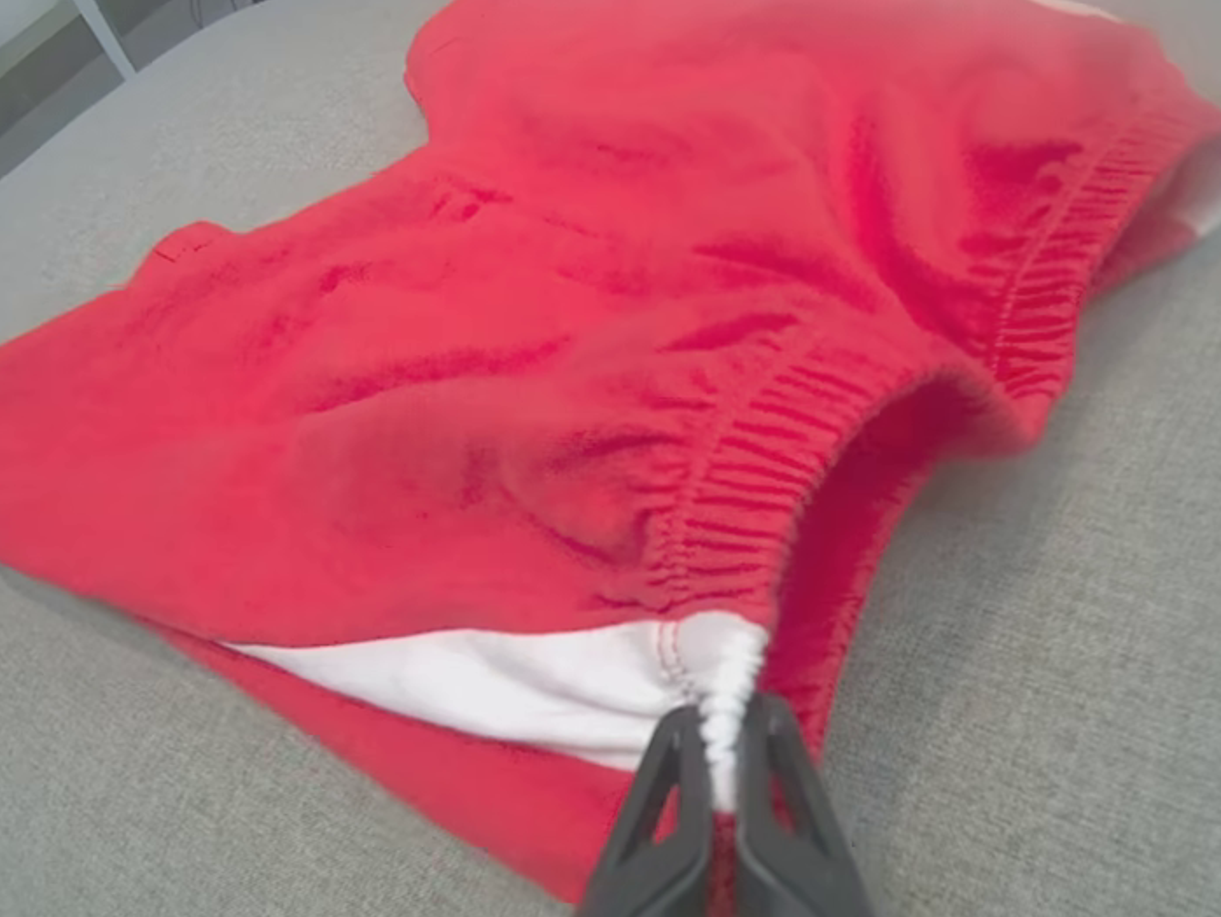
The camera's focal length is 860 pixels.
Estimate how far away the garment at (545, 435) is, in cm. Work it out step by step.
Physical size: about 25.2 cm
Opposite edges: (216, 670), (1123, 25)
Size in the image = sqrt((1123 - 216)^2 + (670 - 25)^2) = 1113 px
Distance = focal length * physical size / size in the image = 860 * 25.2 / 1113 = 19.5 cm
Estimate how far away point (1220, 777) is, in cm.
13.0
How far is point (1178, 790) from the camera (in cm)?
13.1
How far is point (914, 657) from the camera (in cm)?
15.5
